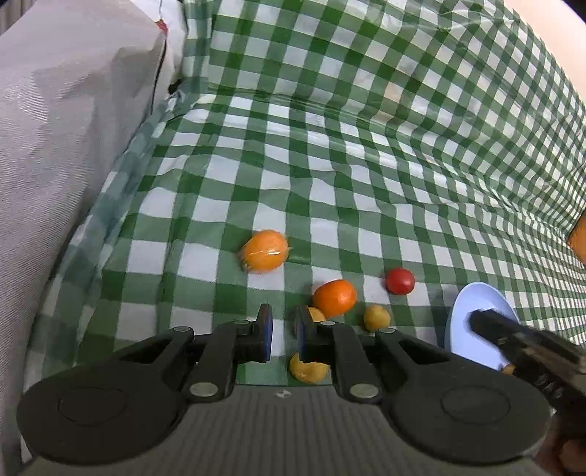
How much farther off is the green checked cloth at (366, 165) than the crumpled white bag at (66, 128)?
25.5 cm

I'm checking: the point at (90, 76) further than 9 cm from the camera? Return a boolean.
true

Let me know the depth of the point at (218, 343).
8.4 cm

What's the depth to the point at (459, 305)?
28.1 cm

